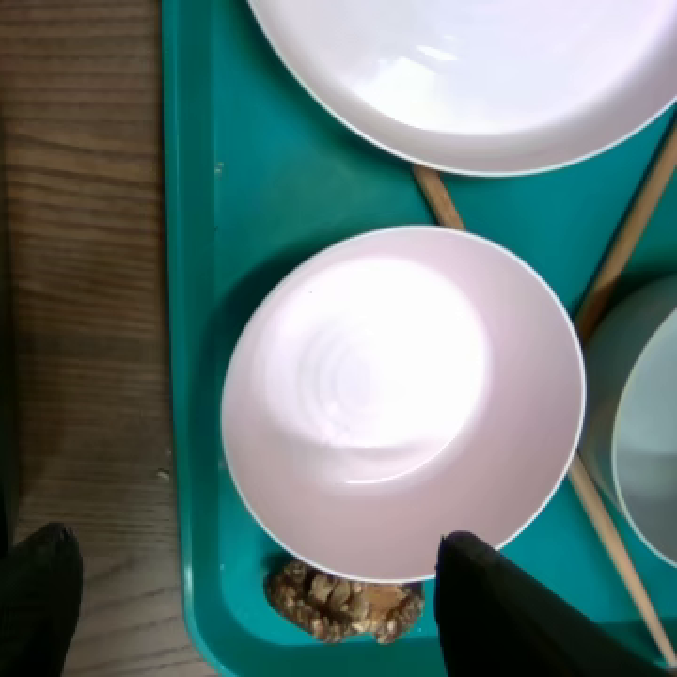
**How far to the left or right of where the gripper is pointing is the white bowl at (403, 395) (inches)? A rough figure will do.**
2 right

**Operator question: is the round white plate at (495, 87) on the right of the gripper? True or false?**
True

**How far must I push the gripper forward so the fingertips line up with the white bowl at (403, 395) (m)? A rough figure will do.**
0.13

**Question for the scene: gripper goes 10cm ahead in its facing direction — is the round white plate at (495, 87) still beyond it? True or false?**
True

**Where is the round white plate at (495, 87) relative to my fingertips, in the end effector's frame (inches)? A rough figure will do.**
3 right, 2 up, 7 forward

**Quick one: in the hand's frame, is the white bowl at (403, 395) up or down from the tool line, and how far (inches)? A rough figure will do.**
2 down

